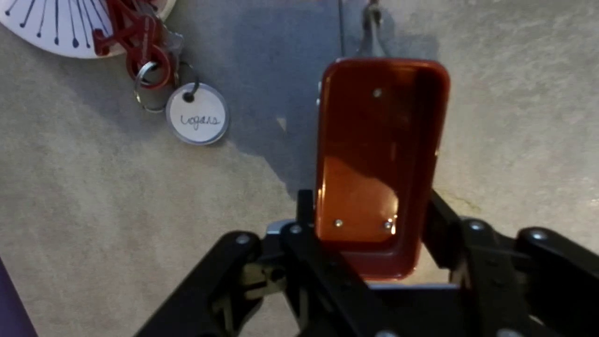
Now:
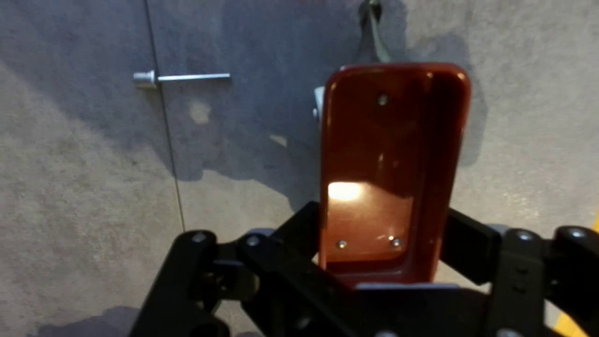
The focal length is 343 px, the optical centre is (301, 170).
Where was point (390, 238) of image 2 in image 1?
moved
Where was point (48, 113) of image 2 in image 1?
[264, 190]
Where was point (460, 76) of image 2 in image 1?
moved
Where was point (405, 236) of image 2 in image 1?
moved
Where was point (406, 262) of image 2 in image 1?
moved
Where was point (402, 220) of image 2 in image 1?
moved
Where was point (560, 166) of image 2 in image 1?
out of view
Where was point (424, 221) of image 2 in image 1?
on the gripper
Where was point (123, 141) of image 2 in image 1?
hidden
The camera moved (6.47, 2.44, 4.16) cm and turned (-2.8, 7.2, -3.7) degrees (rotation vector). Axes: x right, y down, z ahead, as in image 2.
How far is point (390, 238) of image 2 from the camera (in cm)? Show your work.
Match in image 1: it moved, so can't triangulate
Depth by eye ≈ 15.6 cm
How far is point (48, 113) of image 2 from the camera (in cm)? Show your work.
Match in image 1: (264, 190)
Lens distortion: small
With the camera's turn undone = (264, 190) rotated by (2.8, -7.2, 3.7) degrees = (219, 170)
Parallax in x = 219 - 48 = 171 px
Pixels from centre = 219 - 301 = -82 px
Depth = (focal length × move right - pixels from centre × move ahead) / parallax = (343 × 6.47 - (-82) × 4.16) / 171 = (2219.21 - (-341.12)) / 171 = 2560.33 / 171 = 15.0 cm
